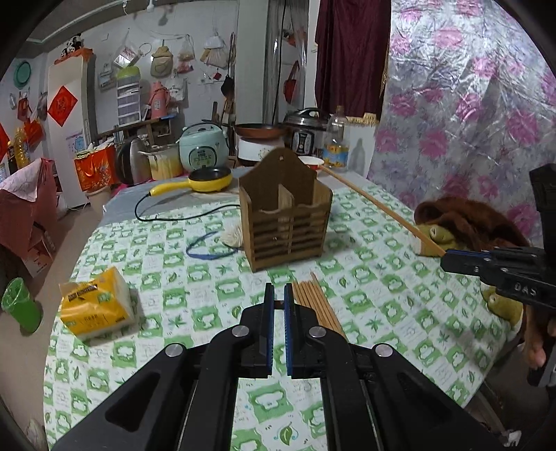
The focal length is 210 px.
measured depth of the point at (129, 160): 75.6 centimeters
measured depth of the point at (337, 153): 82.1 centimeters
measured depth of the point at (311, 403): 19.3 centimeters
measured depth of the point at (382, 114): 66.7 centimeters
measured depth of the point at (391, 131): 66.7 centimeters
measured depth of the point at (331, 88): 93.5 centimeters
